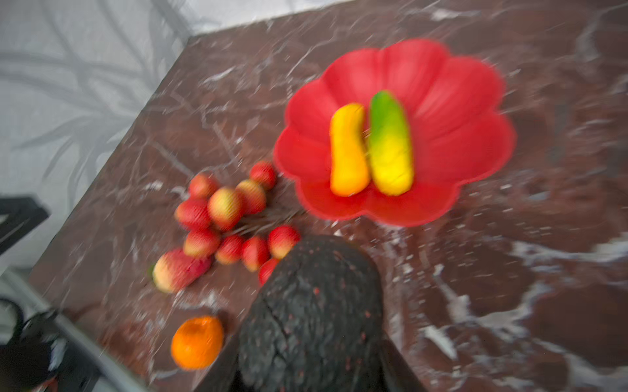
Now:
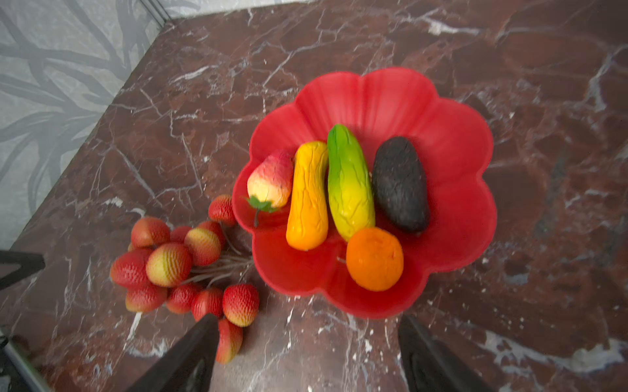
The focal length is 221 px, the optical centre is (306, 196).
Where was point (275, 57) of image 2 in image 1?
[296, 53]
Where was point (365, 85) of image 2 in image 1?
[384, 57]
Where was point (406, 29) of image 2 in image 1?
[411, 19]
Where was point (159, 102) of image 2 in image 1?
[190, 101]
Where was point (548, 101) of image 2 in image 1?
[546, 58]
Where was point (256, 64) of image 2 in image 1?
[278, 61]
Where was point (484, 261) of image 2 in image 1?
[506, 187]
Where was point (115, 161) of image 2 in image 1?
[152, 153]
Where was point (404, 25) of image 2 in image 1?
[409, 16]
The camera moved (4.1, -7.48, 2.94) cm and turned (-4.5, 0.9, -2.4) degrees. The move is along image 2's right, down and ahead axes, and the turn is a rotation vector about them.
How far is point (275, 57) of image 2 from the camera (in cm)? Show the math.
In image 1: (296, 53)
Lens distortion: small, but non-square pixels can throw off triangulation
Depth ≈ 40.7 cm
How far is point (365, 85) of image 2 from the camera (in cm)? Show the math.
In image 1: (384, 57)
Lens distortion: small, but non-square pixels can throw off triangulation
Depth ≈ 26.4 cm
